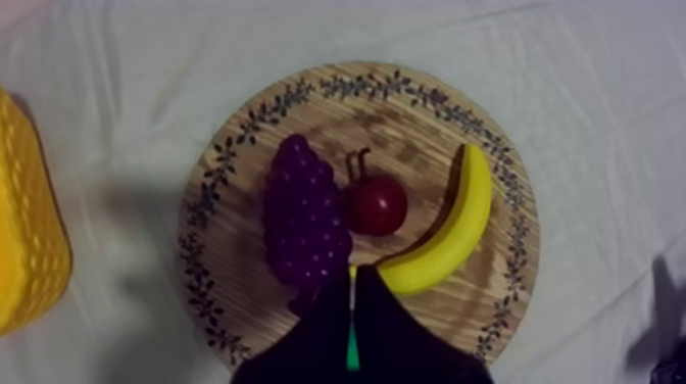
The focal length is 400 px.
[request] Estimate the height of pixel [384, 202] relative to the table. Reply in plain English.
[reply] Its height is 1.9 inches.
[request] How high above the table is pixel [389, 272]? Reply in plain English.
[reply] It's 1.1 inches up.
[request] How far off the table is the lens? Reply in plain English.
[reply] It's 13.3 inches up.
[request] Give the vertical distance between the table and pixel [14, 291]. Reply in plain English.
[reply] It's 4.5 inches up.
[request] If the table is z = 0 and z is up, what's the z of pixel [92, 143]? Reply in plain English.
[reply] Its height is 0.0 inches.
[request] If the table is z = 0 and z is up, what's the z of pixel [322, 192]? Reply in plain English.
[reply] It's 1.8 inches up.
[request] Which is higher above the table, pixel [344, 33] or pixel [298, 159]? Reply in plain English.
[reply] Pixel [298, 159] is higher.
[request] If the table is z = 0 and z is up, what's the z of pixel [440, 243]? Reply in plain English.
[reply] It's 1.4 inches up.
